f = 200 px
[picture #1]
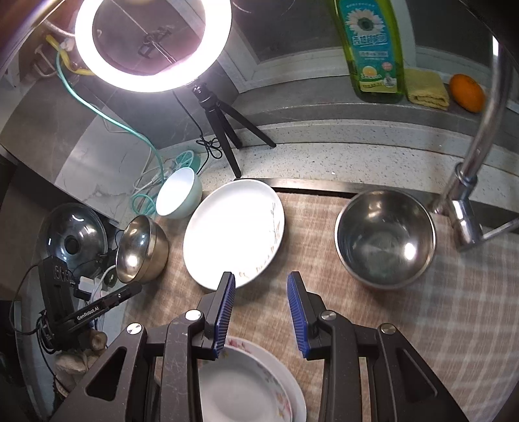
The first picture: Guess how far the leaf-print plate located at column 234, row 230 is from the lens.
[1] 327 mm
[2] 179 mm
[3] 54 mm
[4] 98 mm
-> [1] 327 mm
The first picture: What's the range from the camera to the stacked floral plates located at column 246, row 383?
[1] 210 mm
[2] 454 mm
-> [1] 210 mm
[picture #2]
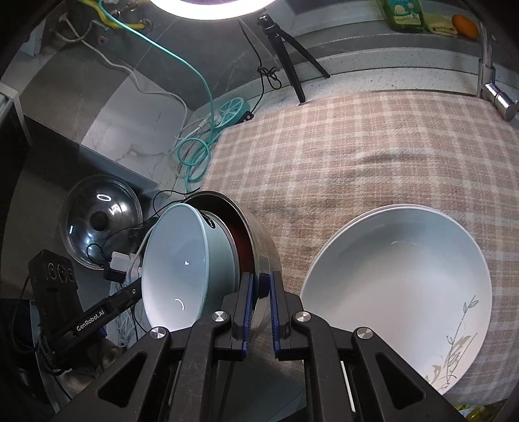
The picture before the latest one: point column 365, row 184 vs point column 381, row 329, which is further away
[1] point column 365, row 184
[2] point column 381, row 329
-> [1] point column 365, row 184
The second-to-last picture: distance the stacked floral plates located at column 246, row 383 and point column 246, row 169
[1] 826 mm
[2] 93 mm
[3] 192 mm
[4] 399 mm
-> [4] 399 mm
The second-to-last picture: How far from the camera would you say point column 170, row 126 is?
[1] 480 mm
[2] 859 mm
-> [1] 480 mm
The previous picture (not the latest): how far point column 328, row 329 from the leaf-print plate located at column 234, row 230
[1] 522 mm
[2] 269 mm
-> [2] 269 mm
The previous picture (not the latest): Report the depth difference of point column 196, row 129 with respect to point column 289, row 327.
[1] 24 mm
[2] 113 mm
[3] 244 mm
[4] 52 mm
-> [3] 244 mm
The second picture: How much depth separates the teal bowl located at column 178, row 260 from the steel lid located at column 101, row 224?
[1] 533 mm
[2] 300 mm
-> [2] 300 mm
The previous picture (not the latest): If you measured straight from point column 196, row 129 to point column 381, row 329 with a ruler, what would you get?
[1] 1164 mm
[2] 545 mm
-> [2] 545 mm
